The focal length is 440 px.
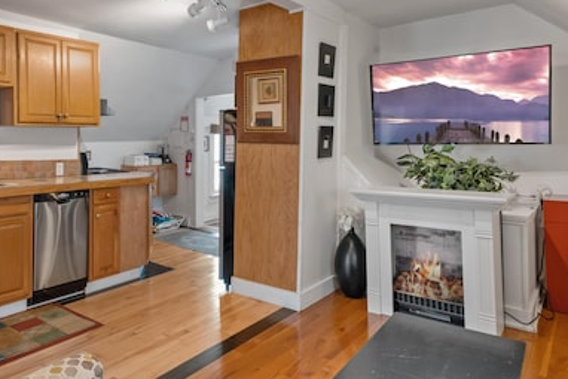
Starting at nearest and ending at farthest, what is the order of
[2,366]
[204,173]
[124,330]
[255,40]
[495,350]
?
[495,350], [2,366], [124,330], [255,40], [204,173]

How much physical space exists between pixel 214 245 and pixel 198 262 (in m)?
0.65

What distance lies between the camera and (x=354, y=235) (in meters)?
3.84

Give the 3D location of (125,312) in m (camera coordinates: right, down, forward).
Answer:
(-1.19, 0.91, 3.27)

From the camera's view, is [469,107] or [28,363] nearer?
[28,363]

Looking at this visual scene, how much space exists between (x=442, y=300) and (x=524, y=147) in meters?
1.58

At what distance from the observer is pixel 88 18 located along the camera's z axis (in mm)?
3558

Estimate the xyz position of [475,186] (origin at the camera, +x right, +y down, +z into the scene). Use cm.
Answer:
(134, -4, 346)

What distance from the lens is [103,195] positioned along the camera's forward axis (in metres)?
3.65

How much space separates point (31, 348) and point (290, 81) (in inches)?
99.5

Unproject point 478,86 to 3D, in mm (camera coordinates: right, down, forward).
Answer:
(1437, -794, 3549)

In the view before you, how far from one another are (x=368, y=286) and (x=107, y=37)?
335 cm

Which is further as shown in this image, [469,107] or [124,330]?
[469,107]

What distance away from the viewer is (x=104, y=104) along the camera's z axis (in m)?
4.61

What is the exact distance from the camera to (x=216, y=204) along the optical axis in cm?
647

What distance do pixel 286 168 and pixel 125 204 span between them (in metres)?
1.52

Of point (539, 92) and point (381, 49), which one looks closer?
point (539, 92)

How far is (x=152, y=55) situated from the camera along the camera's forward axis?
478 cm

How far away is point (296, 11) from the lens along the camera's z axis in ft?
10.7

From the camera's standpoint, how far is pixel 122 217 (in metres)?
3.83

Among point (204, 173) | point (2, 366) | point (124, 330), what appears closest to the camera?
point (2, 366)

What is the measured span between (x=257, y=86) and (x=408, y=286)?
6.15ft

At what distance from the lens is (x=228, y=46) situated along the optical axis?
486 centimetres
